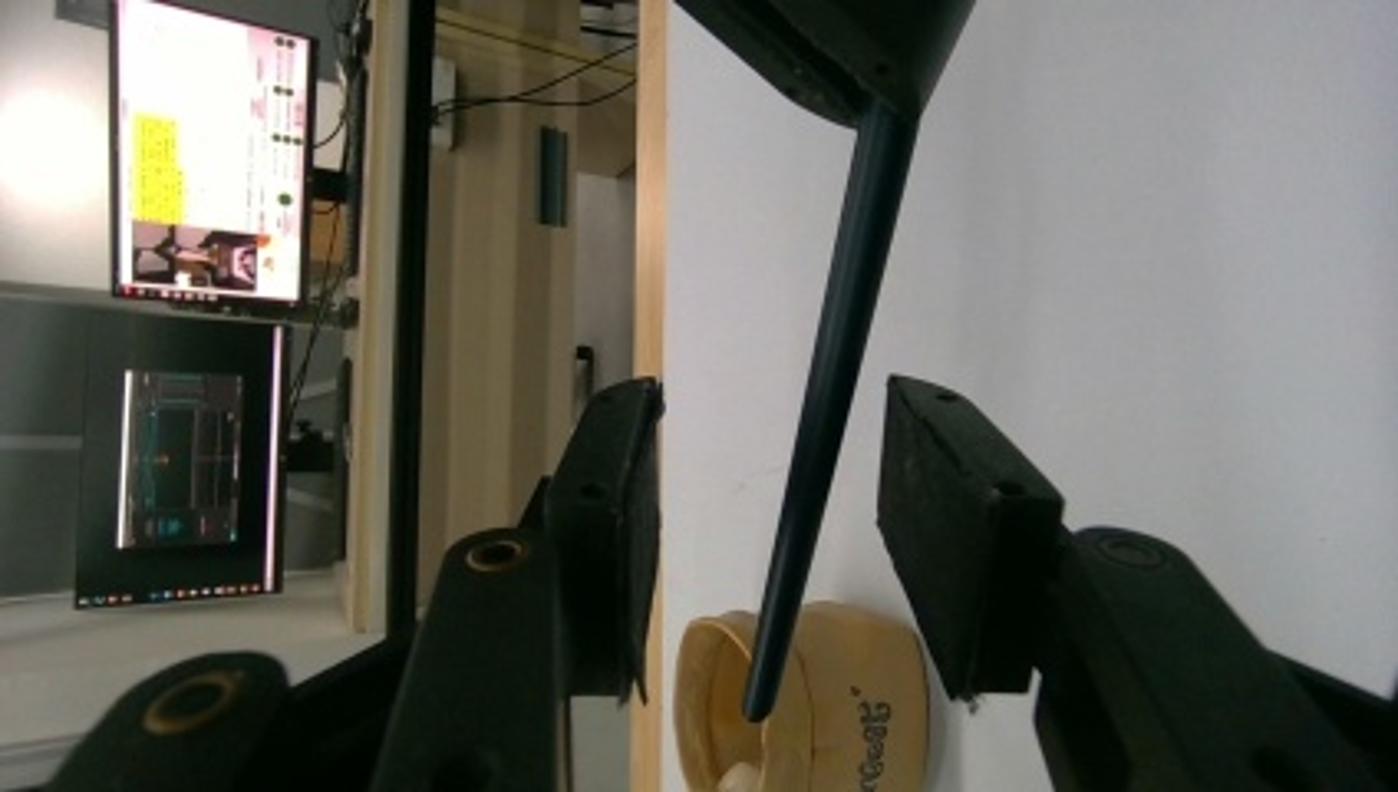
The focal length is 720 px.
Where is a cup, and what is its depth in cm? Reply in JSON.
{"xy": [825, 707], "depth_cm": 24.5}
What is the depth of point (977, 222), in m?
0.259
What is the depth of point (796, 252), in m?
0.358
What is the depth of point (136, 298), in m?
1.588
